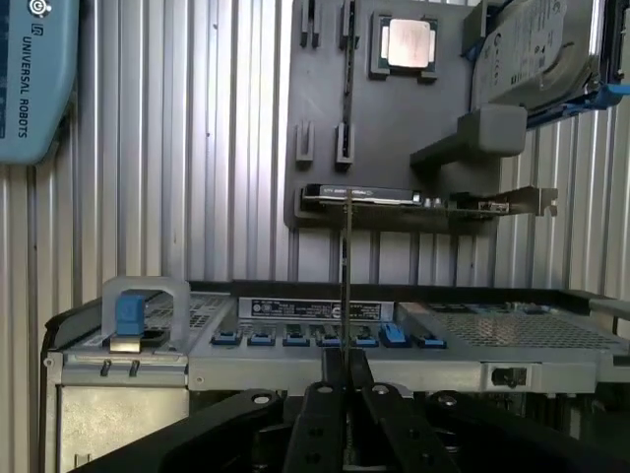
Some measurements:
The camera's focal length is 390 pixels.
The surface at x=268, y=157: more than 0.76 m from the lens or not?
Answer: no
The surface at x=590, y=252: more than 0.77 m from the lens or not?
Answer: no
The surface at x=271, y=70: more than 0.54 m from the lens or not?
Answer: no
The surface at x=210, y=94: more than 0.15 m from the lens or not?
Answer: yes
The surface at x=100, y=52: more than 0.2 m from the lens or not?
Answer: yes
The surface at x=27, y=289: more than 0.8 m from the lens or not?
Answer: no
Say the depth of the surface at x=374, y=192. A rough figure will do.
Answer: ~0.29 m
